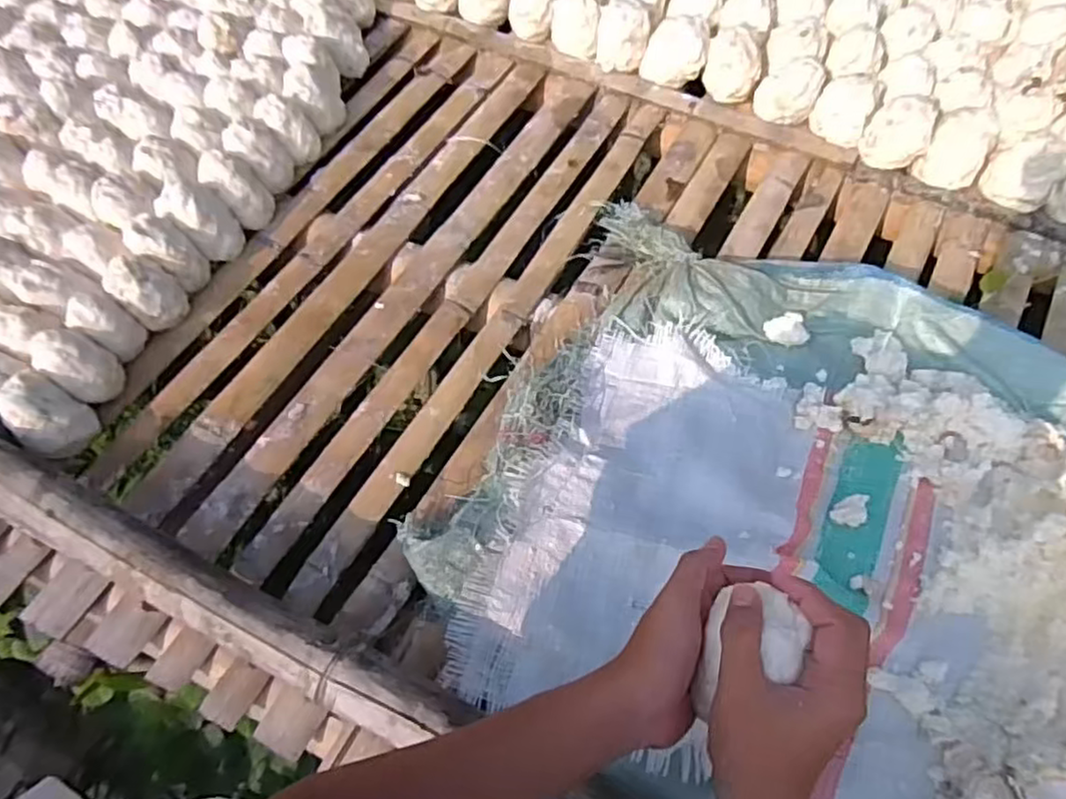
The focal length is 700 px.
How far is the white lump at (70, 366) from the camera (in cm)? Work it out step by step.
Edges: (34, 336), (120, 393)
True size ≈ 11.5 cm
Size in the image = √((120 - 34)² + (393 - 336)²) = 103 px
Depth = focal length · true size / size in the image = 700 · 11.5 / 103 = 78.2 cm
